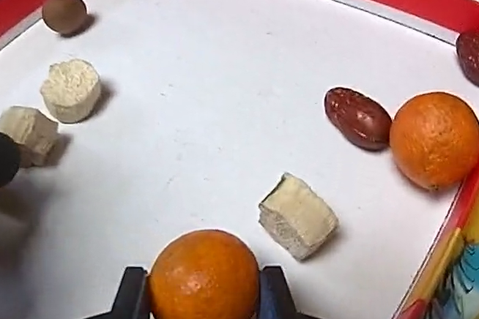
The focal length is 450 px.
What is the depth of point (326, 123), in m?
0.171
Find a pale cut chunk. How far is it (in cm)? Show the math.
Location: (299, 225)
Edge pixels: (269, 192), (324, 244)
Apparent size = √((324 - 269)² + (244 - 192)²) = 76 px
Real size ≈ 2.3 cm
Depth = focal length × real size / apparent size = 450 × 2.3 / 76 = 13.6 cm
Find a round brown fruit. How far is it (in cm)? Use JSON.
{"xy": [64, 13], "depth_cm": 23.1}
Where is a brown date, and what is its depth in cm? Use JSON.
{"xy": [357, 117], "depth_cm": 15.6}
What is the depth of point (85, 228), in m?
0.160
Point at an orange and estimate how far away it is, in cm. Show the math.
Location: (203, 285)
Edge pixels: (149, 286), (259, 286)
Apparent size = 259 - 149 = 110 px
Real size ≈ 2.8 cm
Depth = focal length × real size / apparent size = 450 × 2.8 / 110 = 11.5 cm
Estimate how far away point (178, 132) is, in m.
0.181
